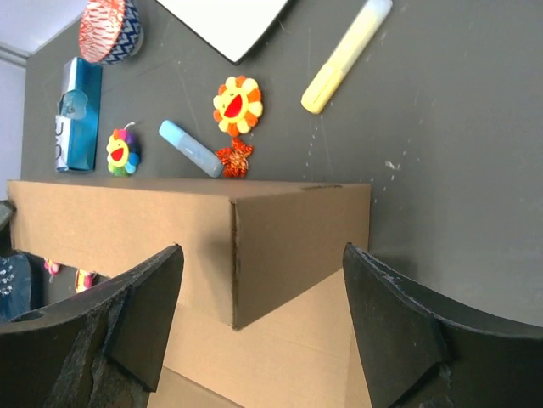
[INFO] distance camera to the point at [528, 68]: 9 inches
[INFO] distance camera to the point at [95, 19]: 20 inches
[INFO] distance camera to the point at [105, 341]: 3 inches
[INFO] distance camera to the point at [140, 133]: 19 inches
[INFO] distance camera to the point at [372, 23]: 12 inches
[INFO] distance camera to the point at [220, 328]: 15 inches
